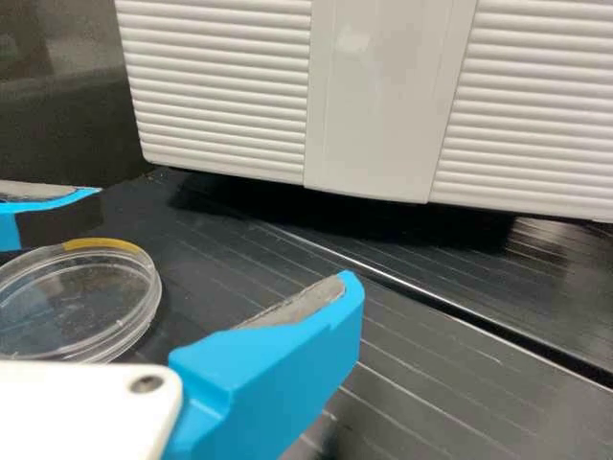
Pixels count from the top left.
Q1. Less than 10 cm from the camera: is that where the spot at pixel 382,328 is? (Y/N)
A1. N

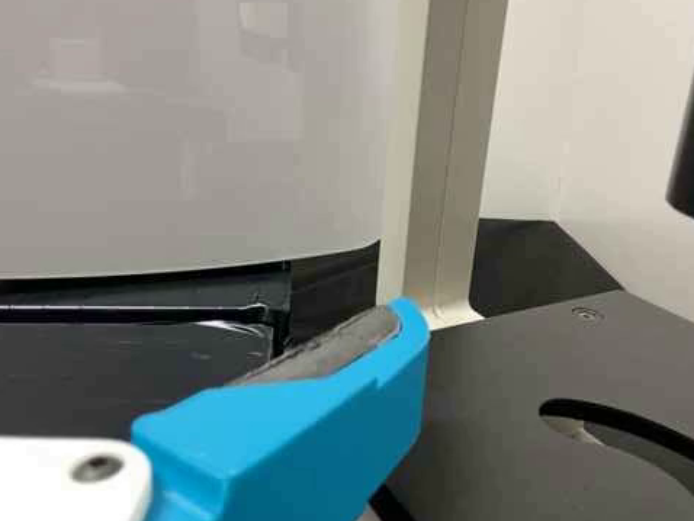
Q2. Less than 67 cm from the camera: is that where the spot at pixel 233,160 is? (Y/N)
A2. Y

